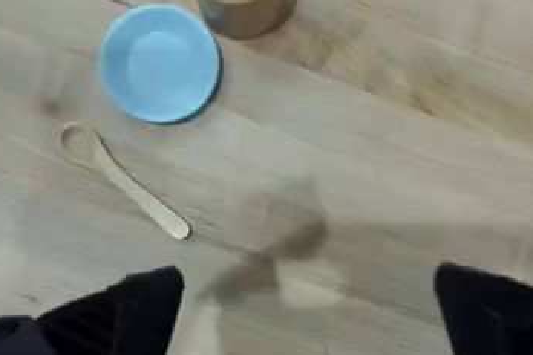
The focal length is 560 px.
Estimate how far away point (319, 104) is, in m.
0.388
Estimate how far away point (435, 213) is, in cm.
39.1
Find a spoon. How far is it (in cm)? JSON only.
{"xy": [121, 179], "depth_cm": 38.0}
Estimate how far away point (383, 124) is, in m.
0.390
